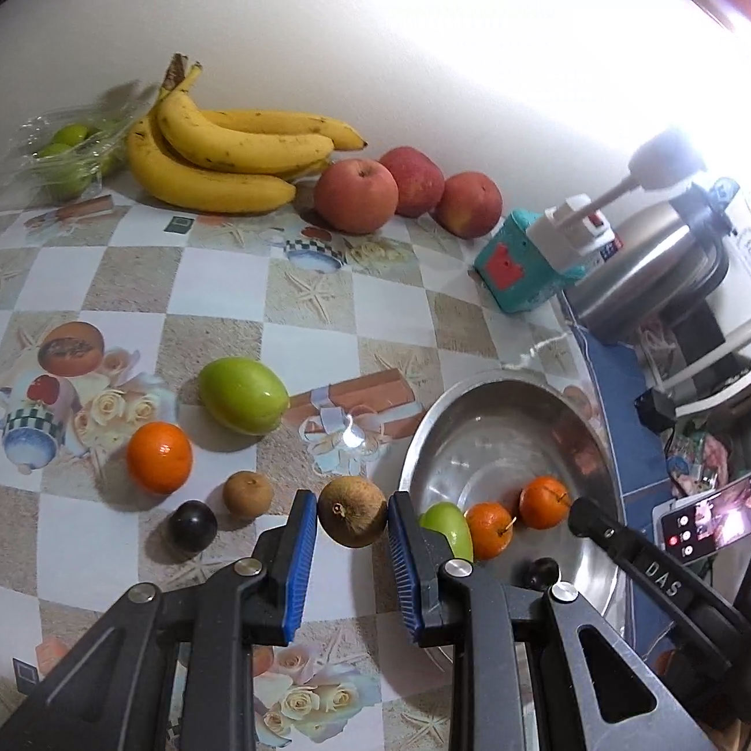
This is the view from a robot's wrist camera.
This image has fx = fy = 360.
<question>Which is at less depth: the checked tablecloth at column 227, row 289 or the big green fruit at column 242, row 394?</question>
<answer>big green fruit</answer>
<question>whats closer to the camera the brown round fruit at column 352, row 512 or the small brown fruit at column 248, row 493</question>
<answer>brown round fruit</answer>
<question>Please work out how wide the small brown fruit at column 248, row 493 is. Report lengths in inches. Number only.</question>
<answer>1.0</answer>
